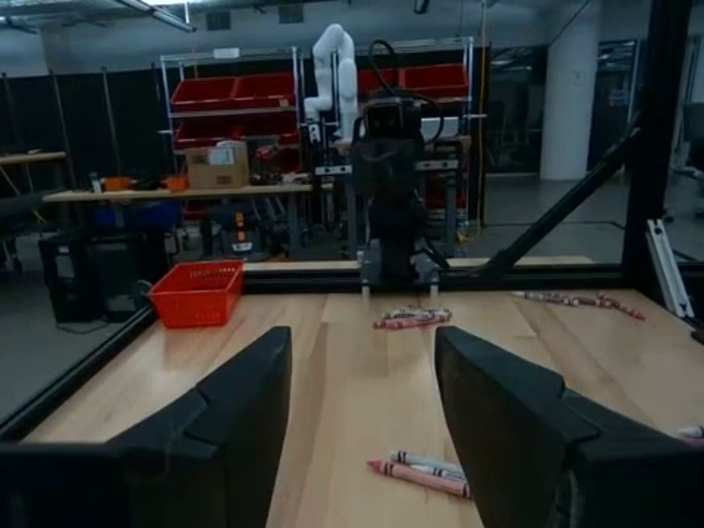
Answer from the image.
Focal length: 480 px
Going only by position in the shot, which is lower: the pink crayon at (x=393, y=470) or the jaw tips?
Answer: The pink crayon at (x=393, y=470).
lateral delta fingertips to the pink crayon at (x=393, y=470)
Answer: Right by 38 mm.
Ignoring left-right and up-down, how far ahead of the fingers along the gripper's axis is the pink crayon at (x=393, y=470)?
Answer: 199 mm.
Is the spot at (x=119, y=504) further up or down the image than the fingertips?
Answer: Down.
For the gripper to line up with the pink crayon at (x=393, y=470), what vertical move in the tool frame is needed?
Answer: Down by 221 mm.
